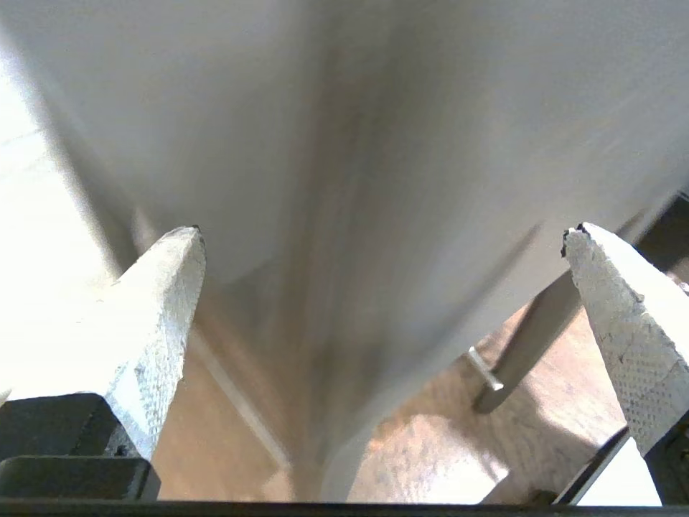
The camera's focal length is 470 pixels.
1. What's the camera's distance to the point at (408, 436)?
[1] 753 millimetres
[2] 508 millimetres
1
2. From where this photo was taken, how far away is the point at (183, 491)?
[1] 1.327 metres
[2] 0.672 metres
2
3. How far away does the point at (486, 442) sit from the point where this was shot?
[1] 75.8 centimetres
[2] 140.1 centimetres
1
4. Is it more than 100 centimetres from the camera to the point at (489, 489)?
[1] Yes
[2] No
2
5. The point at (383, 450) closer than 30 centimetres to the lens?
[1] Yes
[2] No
2
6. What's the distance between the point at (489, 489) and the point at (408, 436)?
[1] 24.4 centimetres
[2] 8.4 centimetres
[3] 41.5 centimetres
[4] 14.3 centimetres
4
